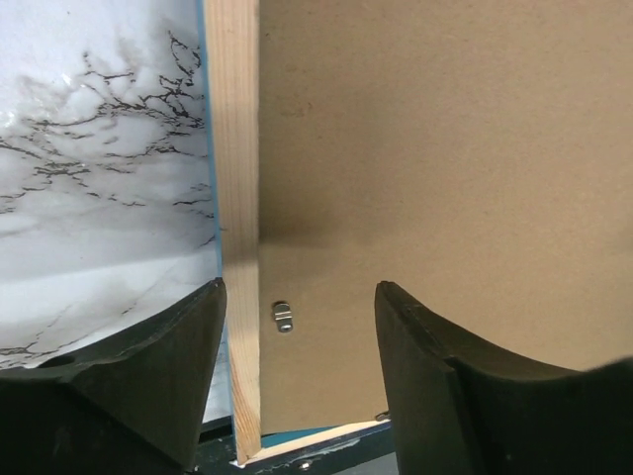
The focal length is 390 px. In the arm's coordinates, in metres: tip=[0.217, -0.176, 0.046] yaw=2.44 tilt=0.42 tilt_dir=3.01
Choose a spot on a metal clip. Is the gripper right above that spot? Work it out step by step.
Metal clip: at (282, 312)
Spot straight below the gripper: (281, 247)
Error right in the picture ≈ -0.003 m
Error up in the picture ≈ -0.040 m
Picture right, in the arm's axes = (cos(yaw), sin(yaw)) = (cos(2.44), sin(2.44)) = (-0.764, 0.645)
Picture up, in the arm's axes = (-sin(yaw), cos(yaw)) = (-0.645, -0.764)
Move = error right × picture right + error up × picture up = -0.003 × (-0.764, 0.645) + (-0.040) × (-0.645, -0.764) = (0.028, 0.029) m
Target = tip + move = (0.217, -0.176) + (0.028, 0.029) = (0.245, -0.147) m
Length of the move = √(0.028² + 0.029²) = 0.040 m
Lined up (within 0.02 m)? 0.040 ≥ 0.02, so no
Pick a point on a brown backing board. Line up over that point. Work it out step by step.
Brown backing board: at (447, 141)
Spot straight below the gripper: (281, 247)
Error right in the picture ≈ 0.073 m
Error up in the picture ≈ 0.041 m
Picture right, in the arm's axes = (cos(yaw), sin(yaw)) = (cos(2.44), sin(2.44)) = (-0.764, 0.645)
Picture up, in the arm's axes = (-sin(yaw), cos(yaw)) = (-0.645, -0.764)
Move = error right × picture right + error up × picture up = 0.073 × (-0.764, 0.645) + 0.041 × (-0.645, -0.764) = (-0.082, 0.016) m
Target = tip + move = (0.217, -0.176) + (-0.082, 0.016) = (0.135, -0.160) m
Length of the move = √((-0.082)² + 0.016²) = 0.084 m
Lined up before moving (within 0.02 m)? 0.084 ≥ 0.02, so no
